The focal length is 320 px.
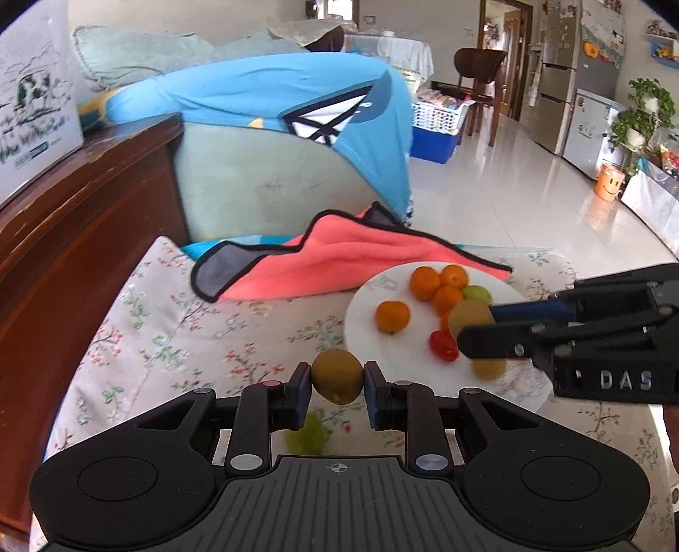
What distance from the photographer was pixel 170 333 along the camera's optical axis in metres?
0.28

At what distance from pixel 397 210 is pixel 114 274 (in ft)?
1.16

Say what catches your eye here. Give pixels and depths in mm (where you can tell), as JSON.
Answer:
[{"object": "white plate", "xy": [369, 306], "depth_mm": 299}, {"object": "blue garment", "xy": [276, 102], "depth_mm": 313}, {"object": "brown kiwi", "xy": [338, 376], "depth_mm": 138}, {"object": "green fruit", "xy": [308, 433]}]

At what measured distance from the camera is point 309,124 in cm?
32.9

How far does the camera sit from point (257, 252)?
1.119 feet

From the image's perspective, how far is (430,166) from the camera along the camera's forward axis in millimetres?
1591

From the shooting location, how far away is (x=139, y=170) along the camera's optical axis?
28.3 cm

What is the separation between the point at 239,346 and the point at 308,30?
1.97m

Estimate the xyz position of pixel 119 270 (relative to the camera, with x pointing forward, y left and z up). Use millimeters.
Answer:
(272, 231, 24)

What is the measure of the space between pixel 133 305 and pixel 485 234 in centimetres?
112.9

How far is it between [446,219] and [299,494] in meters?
1.21

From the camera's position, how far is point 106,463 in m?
0.05

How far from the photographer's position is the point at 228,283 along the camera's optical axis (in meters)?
0.30

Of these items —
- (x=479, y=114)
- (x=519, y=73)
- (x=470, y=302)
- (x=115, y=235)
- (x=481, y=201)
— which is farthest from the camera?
(x=519, y=73)

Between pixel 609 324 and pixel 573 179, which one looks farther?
pixel 573 179

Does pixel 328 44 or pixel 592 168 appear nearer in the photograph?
pixel 328 44

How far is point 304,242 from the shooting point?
1.208 feet

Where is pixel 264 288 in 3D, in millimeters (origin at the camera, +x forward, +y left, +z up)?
(313, 76, 5)
